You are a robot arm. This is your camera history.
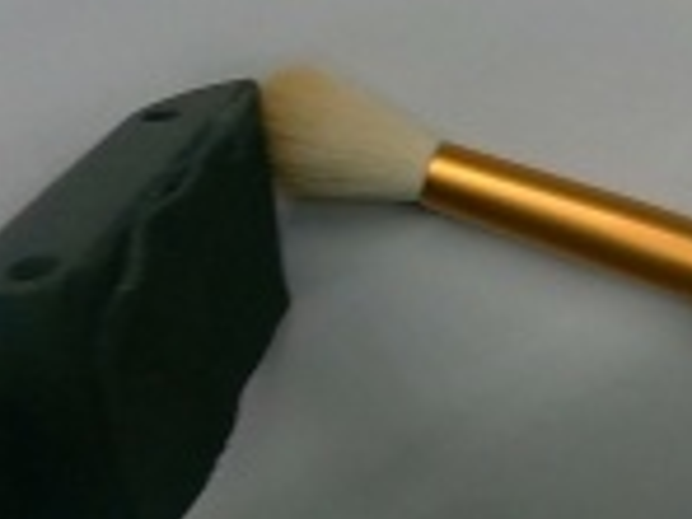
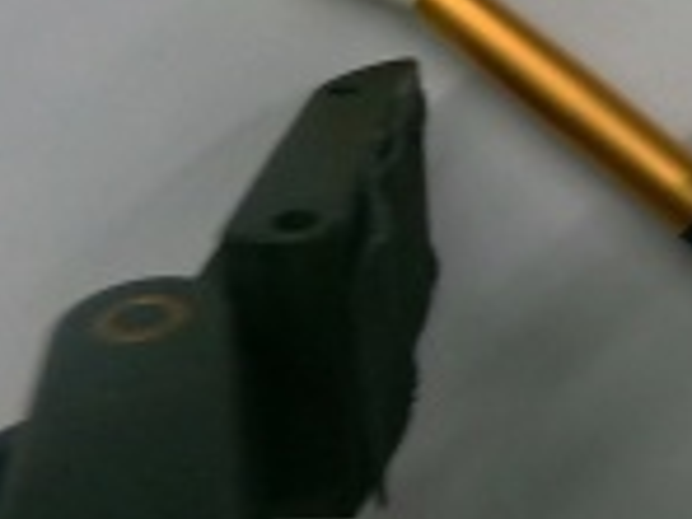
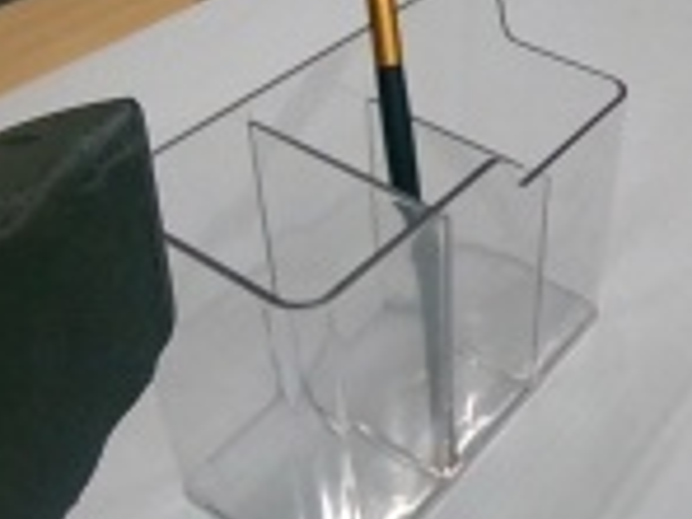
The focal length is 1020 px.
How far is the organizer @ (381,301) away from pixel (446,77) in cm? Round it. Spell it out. Ten centimetres
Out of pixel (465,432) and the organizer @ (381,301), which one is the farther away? Pixel (465,432)
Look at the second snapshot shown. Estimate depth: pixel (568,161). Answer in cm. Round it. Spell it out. Ten centimetres
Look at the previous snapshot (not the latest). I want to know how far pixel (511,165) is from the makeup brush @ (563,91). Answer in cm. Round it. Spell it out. One centimetre
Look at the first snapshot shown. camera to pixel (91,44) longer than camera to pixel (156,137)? Yes
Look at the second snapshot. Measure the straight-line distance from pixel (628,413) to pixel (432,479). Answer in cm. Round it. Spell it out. Two centimetres
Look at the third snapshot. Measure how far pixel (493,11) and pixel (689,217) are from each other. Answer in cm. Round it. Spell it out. Twelve centimetres
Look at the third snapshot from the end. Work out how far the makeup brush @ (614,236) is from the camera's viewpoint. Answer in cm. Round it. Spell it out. Ten centimetres
